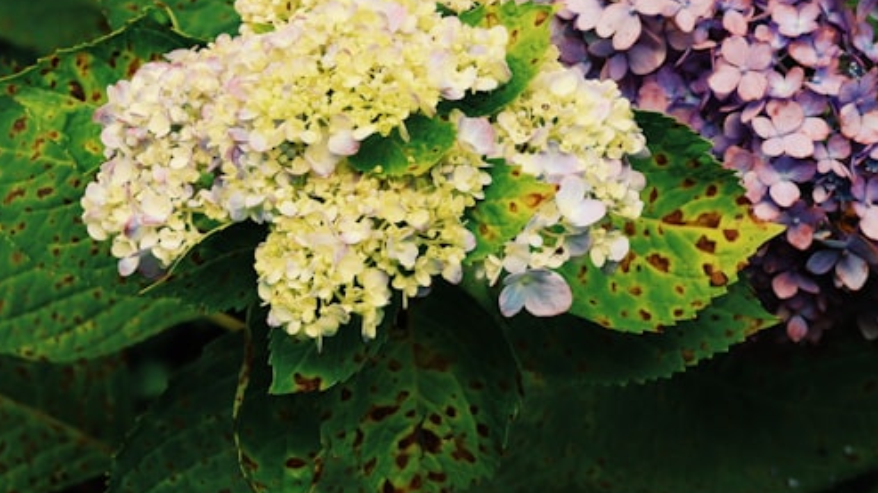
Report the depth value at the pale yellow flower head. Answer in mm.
566 mm from the camera.
